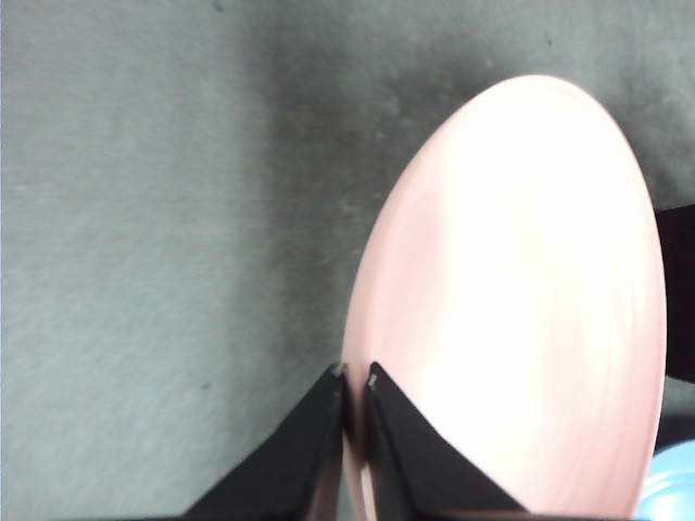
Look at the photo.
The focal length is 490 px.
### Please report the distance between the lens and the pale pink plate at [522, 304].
20.0cm

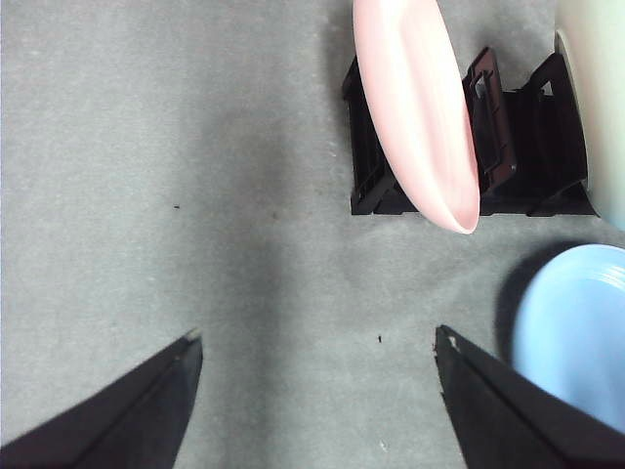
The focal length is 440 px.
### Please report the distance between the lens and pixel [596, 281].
38.1cm

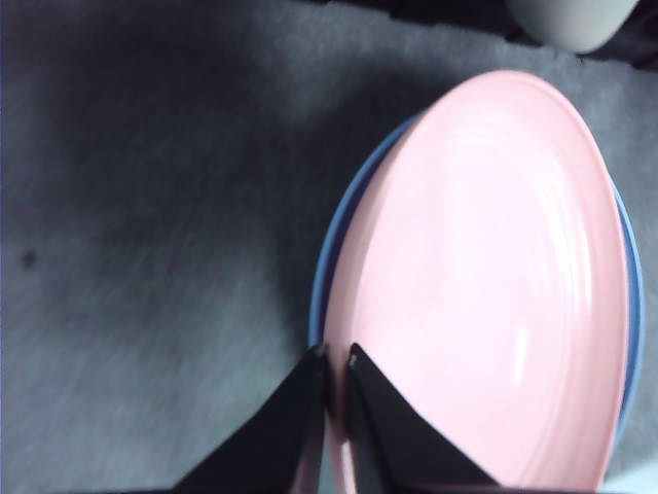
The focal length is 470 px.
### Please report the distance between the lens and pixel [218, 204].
18.0cm

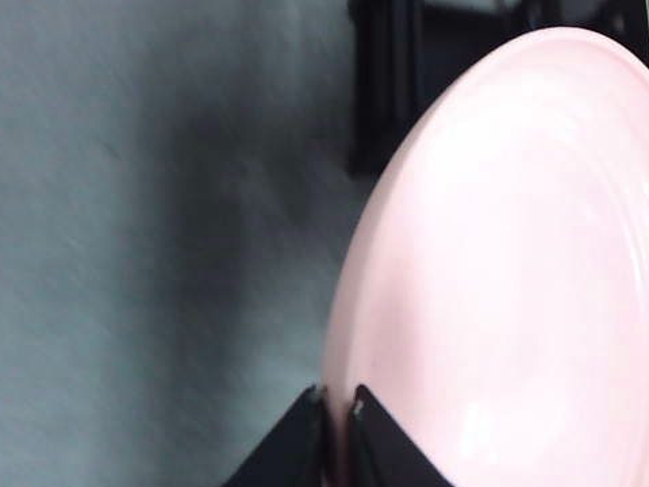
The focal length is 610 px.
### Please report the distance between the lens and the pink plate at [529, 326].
18.4cm

